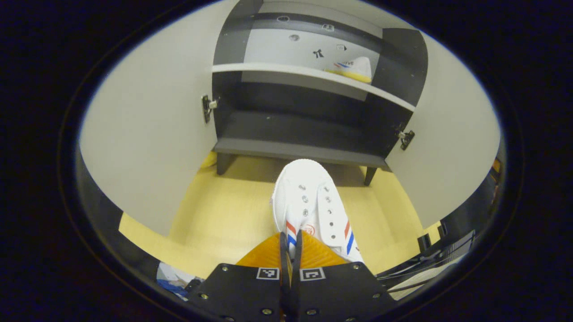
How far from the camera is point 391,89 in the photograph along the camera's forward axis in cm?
17.1

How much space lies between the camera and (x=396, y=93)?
17.5cm
